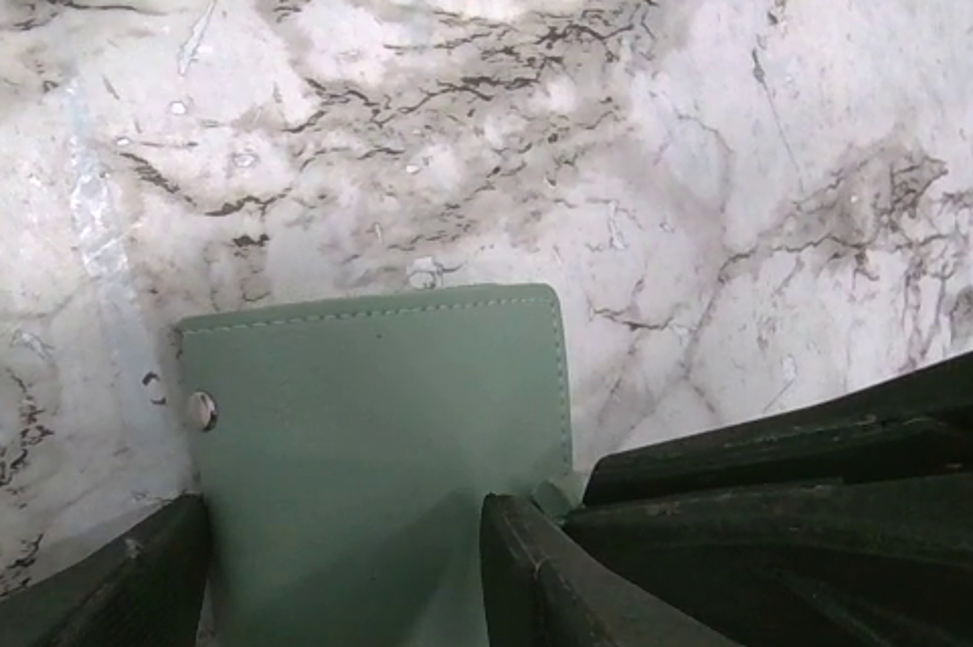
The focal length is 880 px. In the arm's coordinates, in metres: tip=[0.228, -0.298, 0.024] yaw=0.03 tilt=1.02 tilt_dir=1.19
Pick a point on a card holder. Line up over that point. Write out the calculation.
Card holder: at (369, 518)
Where the gripper would land: (335, 513)
Offset right in the picture ≈ 0.007 m
Offset up in the picture ≈ -0.001 m
Picture right, in the arm's axes = (cos(yaw), sin(yaw)) = (cos(0.03), sin(0.03)) = (1.000, 0.030)
Picture up, in the arm's axes = (-sin(yaw), cos(yaw)) = (-0.030, 1.000)
Move = offset right * picture right + offset up * picture up = 0.007 * (1.000, 0.030) + (-0.001) * (-0.030, 1.000) = (0.007, -0.001) m
Target = tip + move = (0.228, -0.298) + (0.007, -0.001) = (0.235, -0.299) m
Distance to move = sqrt(0.007^2 + (-0.001)^2) = 0.007 m
Lined up already (within 0.02 m)? 0.007 < 0.02, so yes
